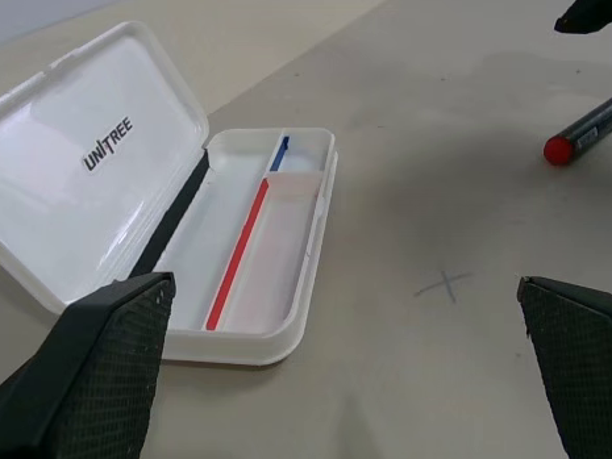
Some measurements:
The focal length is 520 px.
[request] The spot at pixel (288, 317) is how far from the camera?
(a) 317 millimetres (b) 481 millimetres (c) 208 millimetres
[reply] (c) 208 millimetres
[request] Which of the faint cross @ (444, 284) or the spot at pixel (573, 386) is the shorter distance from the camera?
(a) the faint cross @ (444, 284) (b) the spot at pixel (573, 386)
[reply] (b) the spot at pixel (573, 386)
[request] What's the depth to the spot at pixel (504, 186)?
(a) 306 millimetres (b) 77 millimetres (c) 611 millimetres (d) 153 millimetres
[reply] (a) 306 millimetres
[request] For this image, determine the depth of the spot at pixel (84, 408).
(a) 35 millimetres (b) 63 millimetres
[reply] (b) 63 millimetres
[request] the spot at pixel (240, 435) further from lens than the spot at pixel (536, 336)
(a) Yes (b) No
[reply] (a) Yes
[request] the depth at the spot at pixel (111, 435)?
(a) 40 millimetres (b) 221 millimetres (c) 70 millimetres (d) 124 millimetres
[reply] (c) 70 millimetres
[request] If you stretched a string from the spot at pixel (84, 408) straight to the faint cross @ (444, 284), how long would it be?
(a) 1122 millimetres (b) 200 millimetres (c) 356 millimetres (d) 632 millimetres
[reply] (b) 200 millimetres
